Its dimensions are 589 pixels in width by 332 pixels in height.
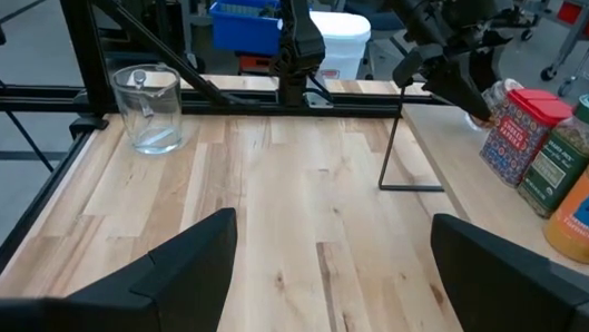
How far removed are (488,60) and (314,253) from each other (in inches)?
12.56

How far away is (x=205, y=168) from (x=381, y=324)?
351mm

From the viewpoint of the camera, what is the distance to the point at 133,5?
2.367 m

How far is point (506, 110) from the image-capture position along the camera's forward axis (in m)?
0.368

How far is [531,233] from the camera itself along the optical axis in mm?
314

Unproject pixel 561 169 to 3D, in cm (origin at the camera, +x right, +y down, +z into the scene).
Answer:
(23.0, 0.3, 30.2)

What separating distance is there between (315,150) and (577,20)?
354.0cm

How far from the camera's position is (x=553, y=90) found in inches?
116.42

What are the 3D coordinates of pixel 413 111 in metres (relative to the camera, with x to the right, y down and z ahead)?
(0.161, -0.073, 0.482)

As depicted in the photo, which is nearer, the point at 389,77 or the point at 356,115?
the point at 356,115

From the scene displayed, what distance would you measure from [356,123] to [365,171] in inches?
6.24

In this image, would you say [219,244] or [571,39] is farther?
[571,39]

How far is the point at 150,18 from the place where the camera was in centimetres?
248.9

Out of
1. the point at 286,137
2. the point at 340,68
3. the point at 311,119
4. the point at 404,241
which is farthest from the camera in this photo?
the point at 340,68

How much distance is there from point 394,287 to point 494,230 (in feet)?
0.523

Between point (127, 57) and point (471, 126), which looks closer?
point (471, 126)

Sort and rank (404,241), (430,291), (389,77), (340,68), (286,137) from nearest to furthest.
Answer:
(430,291)
(404,241)
(286,137)
(340,68)
(389,77)

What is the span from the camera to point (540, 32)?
4.164 m

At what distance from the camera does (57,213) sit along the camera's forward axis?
1.600 ft

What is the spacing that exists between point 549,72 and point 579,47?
17.74 inches

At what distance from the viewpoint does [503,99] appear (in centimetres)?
37.1

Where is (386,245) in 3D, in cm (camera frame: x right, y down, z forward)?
(12.5, 10.7, 48.3)

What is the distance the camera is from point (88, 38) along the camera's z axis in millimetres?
612
